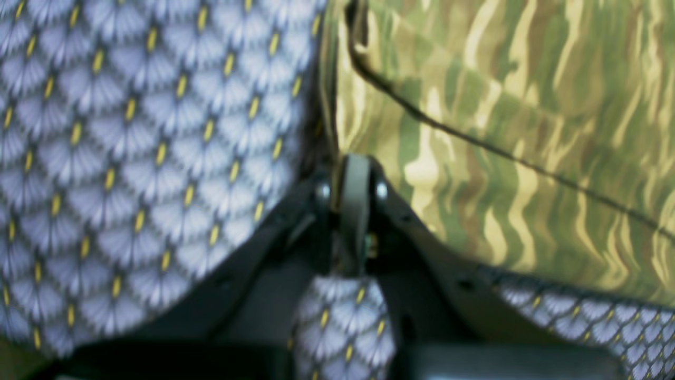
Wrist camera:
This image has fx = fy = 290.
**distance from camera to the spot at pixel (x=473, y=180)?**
18.1 centimetres.

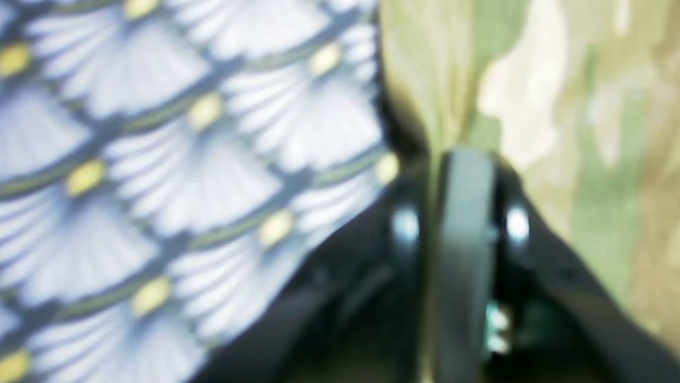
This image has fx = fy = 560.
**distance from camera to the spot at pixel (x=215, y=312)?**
11.5 centimetres.

